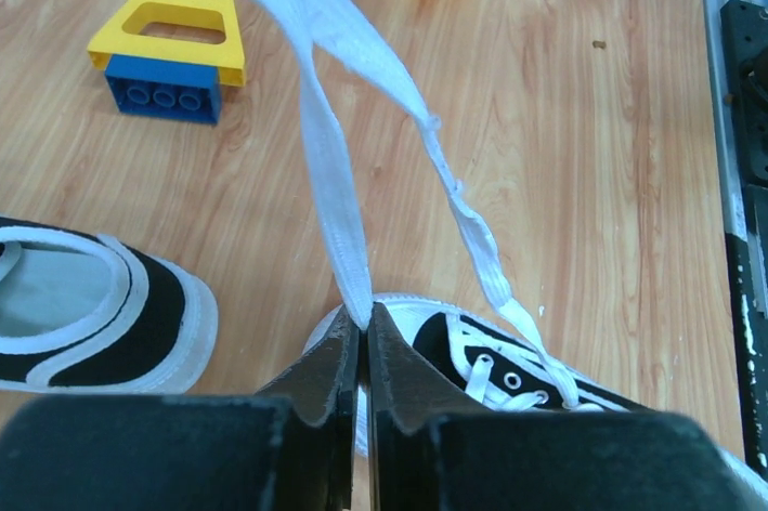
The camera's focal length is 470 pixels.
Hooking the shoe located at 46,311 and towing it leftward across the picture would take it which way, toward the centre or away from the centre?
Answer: Away from the centre
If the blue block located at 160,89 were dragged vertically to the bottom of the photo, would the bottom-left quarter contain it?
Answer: Yes
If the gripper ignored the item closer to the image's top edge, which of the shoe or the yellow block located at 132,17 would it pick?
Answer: The shoe
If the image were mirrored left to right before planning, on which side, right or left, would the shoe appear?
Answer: Right
